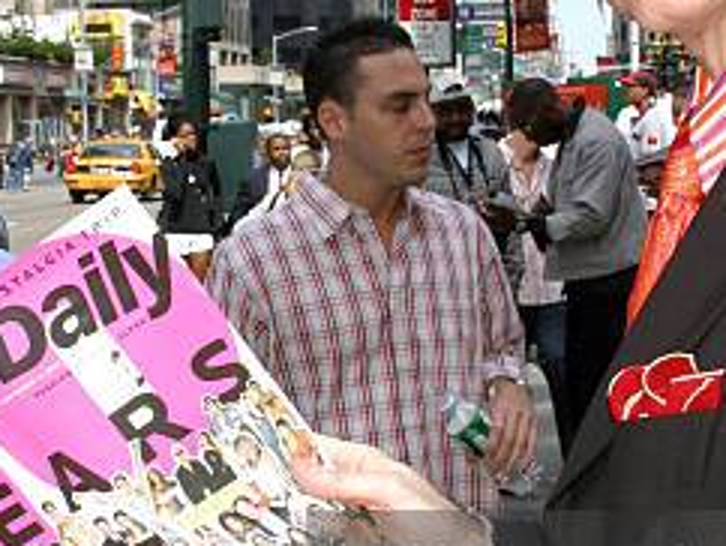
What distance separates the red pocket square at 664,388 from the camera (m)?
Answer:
Approximately 2.13 metres.
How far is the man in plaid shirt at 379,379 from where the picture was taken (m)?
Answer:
Approximately 4.23 metres.
